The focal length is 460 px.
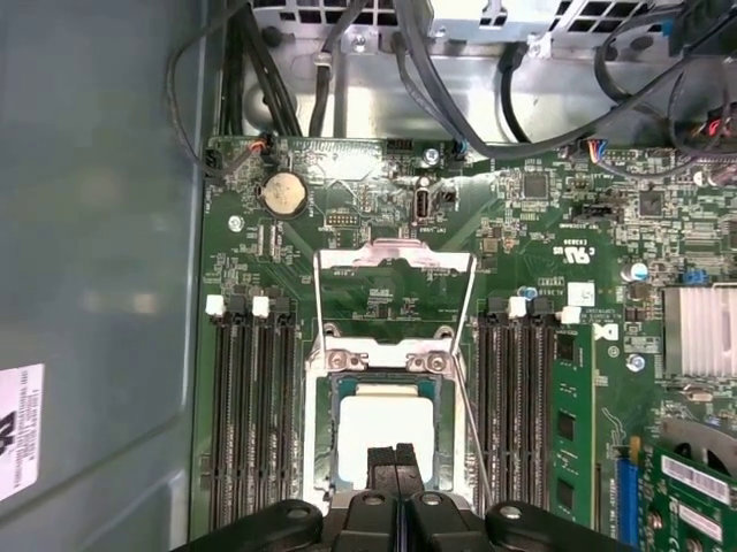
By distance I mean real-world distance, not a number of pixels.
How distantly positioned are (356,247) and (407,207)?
0.032 metres

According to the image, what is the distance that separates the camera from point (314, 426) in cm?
21.3

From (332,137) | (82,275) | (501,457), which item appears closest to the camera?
(82,275)

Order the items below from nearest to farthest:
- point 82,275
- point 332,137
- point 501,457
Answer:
point 82,275 < point 501,457 < point 332,137

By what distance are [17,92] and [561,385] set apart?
0.709 feet

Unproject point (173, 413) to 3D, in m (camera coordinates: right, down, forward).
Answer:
(-0.084, 0.058, 0.197)

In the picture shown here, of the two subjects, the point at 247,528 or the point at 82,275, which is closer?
the point at 247,528

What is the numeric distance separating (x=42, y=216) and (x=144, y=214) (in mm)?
54

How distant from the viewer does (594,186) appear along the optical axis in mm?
225

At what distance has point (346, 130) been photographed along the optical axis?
9.47 inches

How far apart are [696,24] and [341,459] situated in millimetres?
228

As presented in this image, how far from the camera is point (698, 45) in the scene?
0.177m

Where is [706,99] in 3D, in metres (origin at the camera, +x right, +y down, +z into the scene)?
(0.172, -0.092, 0.229)

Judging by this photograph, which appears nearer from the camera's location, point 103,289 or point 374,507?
point 374,507

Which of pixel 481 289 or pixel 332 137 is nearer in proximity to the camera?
pixel 481 289

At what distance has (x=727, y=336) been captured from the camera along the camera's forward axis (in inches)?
8.28

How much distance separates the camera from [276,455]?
0.211m

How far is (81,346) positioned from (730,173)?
28.3 cm

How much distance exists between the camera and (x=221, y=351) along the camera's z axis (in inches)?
8.39

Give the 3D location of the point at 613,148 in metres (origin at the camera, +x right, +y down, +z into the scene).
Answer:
(0.124, -0.066, 0.228)

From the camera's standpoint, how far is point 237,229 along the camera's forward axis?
22.0cm

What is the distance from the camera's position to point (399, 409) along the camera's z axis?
208 mm

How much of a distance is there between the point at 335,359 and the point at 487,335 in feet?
0.238
